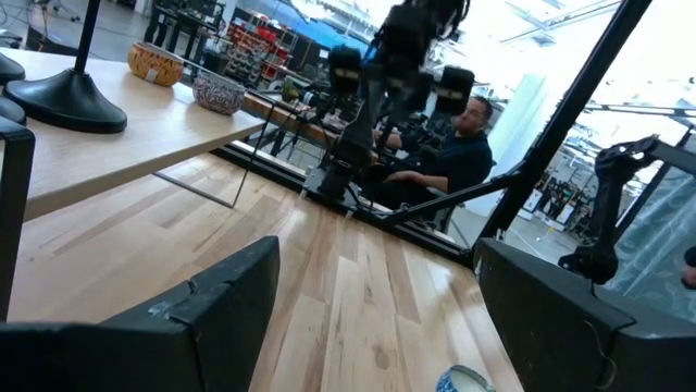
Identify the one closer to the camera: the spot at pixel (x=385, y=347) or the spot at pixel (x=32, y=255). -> the spot at pixel (x=32, y=255)
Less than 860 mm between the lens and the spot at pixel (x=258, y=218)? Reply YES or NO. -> YES
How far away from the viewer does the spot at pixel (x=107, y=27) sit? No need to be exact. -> 3801 mm
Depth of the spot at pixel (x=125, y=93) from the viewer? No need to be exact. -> 351 mm
